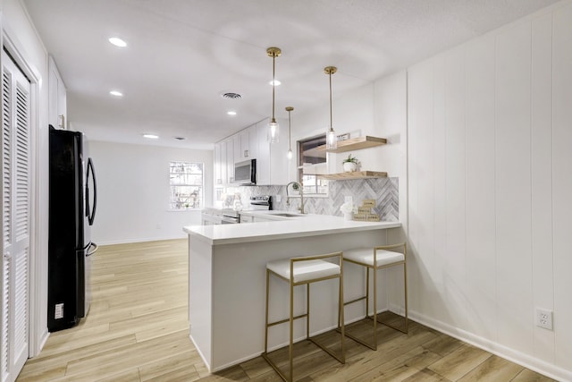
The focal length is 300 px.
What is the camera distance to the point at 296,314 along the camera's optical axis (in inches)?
91.8

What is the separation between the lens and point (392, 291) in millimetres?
2920

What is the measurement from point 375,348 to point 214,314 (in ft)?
3.98

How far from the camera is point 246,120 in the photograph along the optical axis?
4.69 m

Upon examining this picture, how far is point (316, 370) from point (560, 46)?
255 centimetres

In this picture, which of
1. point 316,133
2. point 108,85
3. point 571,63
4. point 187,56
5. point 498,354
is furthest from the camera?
point 316,133

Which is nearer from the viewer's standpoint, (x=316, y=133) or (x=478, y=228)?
(x=478, y=228)

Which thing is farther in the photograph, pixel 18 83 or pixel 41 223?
pixel 41 223

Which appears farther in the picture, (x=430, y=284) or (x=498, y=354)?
(x=430, y=284)

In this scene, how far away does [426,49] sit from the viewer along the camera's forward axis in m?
2.44

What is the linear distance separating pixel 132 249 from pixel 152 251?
614mm

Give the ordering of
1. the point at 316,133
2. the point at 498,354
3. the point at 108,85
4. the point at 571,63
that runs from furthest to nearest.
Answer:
1. the point at 316,133
2. the point at 108,85
3. the point at 498,354
4. the point at 571,63

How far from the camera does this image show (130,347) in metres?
2.25

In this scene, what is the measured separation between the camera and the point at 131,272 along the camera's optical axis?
14.3 ft

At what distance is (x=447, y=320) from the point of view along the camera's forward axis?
2.46 meters

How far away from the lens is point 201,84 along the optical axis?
10.3ft

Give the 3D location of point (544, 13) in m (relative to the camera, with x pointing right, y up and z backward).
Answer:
(1.64, 1.12, -1.89)

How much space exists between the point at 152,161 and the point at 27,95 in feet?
17.8

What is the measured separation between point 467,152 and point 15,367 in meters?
3.39

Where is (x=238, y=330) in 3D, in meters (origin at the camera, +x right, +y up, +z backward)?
(-0.33, -0.95, -2.03)

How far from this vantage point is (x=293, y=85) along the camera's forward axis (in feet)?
10.5

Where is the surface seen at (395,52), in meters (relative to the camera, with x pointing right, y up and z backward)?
(0.91, 1.15, -2.48)

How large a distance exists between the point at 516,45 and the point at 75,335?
3.96 metres
